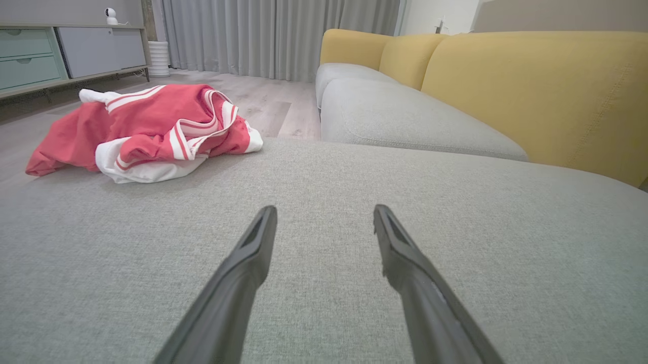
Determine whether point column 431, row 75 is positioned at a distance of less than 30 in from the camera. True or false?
false
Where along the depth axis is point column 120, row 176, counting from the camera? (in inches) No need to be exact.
10 in
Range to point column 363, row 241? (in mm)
224 mm
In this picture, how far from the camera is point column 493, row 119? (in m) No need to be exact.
0.90 m
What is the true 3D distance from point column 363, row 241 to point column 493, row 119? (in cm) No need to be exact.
96 cm
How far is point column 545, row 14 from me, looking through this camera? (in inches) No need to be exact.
41 in
